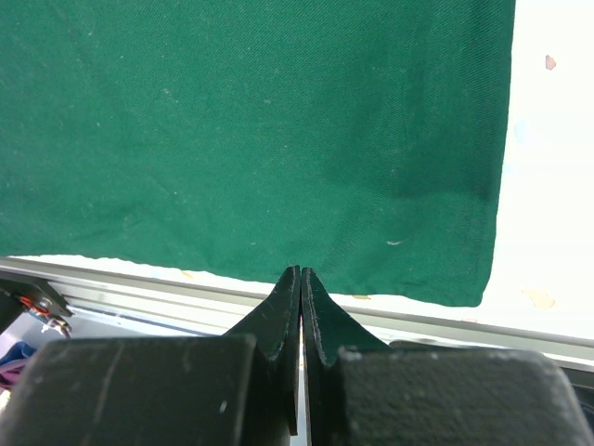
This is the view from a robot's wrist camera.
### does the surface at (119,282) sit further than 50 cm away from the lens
No.

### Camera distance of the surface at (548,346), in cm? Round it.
Approx. 21 cm.

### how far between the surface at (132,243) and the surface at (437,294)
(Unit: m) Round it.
Approx. 0.22 m.

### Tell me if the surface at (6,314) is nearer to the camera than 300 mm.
No.

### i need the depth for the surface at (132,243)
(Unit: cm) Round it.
Approx. 27 cm.

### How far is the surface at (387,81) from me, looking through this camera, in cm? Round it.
Approx. 13 cm.

